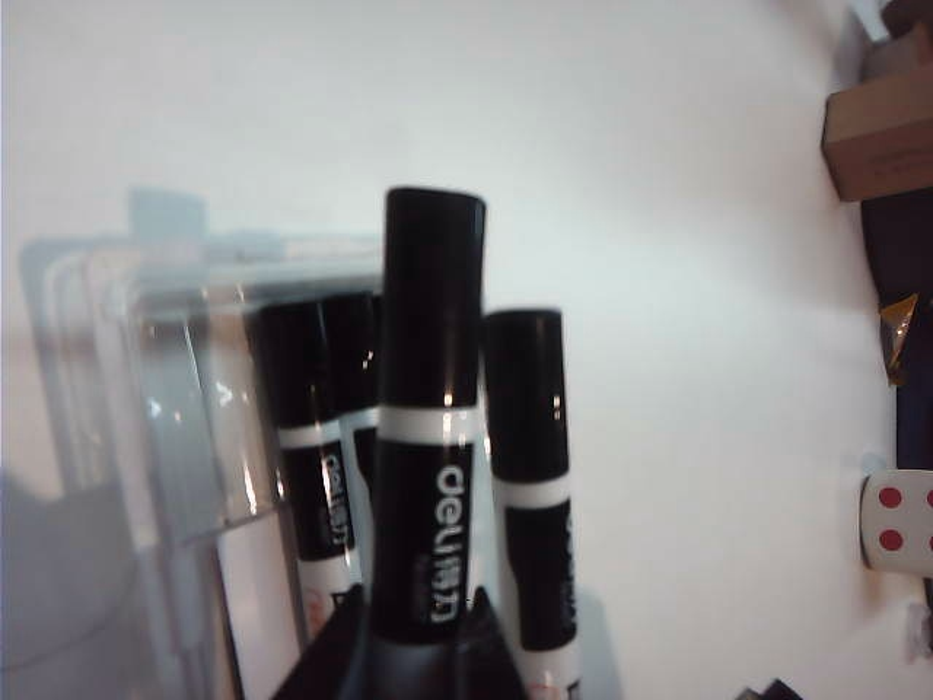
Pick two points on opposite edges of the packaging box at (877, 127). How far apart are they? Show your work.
True span ≈ 9.3 cm
Edges: (877, 79), (877, 196)
Span in pixels = 196 - 79 = 117 px
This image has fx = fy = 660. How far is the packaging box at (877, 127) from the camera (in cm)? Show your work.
Depth = focal length × true span / span in pixels = 660 × 9.3 / 117 = 52.5 cm
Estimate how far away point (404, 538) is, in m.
0.085
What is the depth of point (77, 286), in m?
0.141
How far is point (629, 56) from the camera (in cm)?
32.1
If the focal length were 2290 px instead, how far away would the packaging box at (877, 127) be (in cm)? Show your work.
Depth = focal length × true span / span in pixels = 2290 × 9.3 / 117 = 182.0 cm
